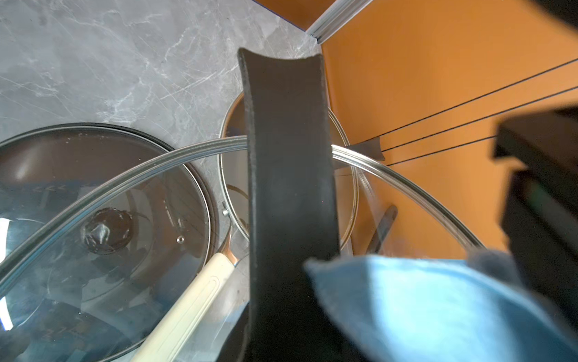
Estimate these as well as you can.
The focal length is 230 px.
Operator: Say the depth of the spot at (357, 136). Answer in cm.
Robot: Approx. 62.0 cm
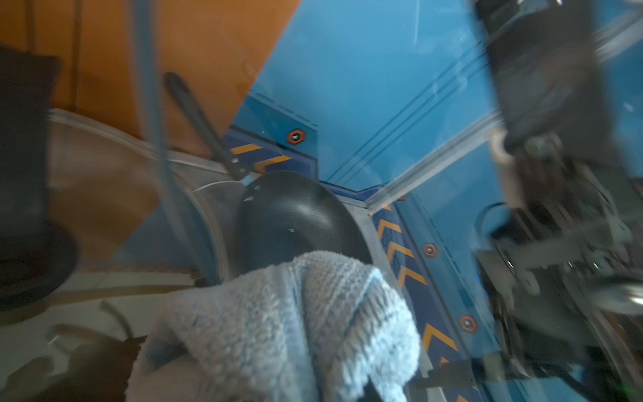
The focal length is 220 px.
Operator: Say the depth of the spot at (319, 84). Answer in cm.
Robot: Approx. 40.9 cm
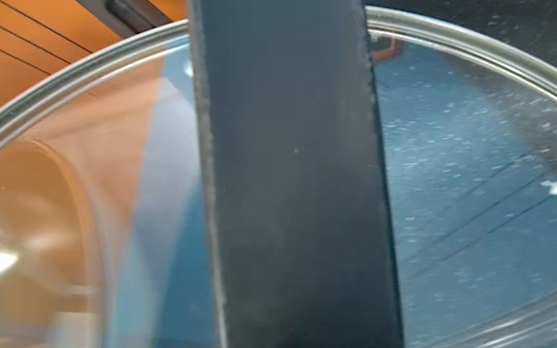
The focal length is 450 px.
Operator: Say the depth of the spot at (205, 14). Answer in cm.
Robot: Approx. 9.1 cm
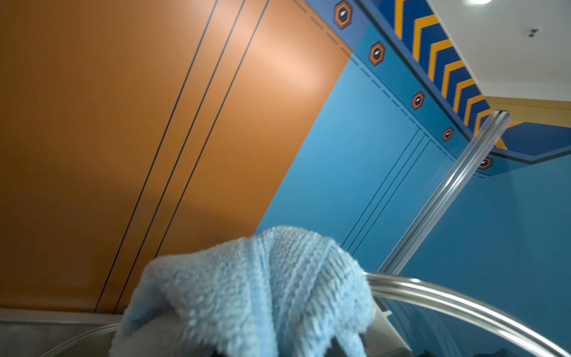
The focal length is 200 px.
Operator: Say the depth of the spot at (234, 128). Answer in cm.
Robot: Approx. 42.2 cm
